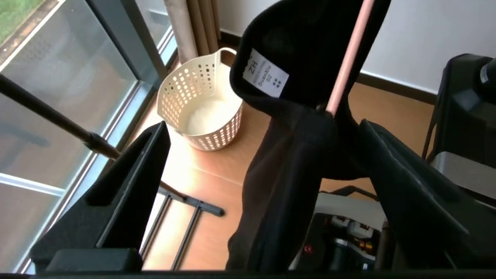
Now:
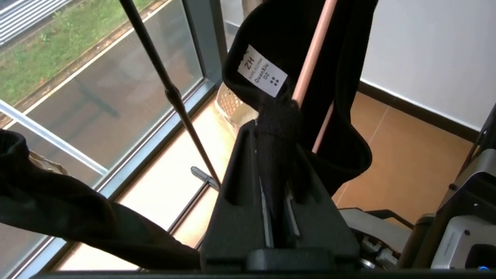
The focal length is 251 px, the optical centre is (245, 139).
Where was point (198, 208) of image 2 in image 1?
[166, 224]
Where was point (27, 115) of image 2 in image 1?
out of view
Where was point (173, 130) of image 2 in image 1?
[117, 147]
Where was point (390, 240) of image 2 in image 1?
[357, 217]
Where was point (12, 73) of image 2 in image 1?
out of view
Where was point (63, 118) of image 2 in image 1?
out of view
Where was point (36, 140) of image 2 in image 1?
out of view
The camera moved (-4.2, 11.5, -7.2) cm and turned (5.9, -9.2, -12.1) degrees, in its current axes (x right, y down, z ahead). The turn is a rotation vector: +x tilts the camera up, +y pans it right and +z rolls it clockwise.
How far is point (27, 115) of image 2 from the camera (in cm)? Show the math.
Match in image 1: out of view, so can't triangulate
Depth by eye ~ 94.8 cm
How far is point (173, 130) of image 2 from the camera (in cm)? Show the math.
Match in image 1: (117, 147)
Lens distortion: small
Corrected for the turn = (117, 147) rotated by (-5.9, 9.2, 12.1) degrees = (162, 150)
Shift in y = 150 - 130 = 20 px
Pixels from centre = 150 - 139 = 11 px
Depth = (focal length * move down - pixels from centre * move ahead) / shift = (251 * 11.5 - 11 * (-7.2)) / 20 = (2886.5 - (-79.2)) / 20 = 2965.7 / 20 = 148.3 cm
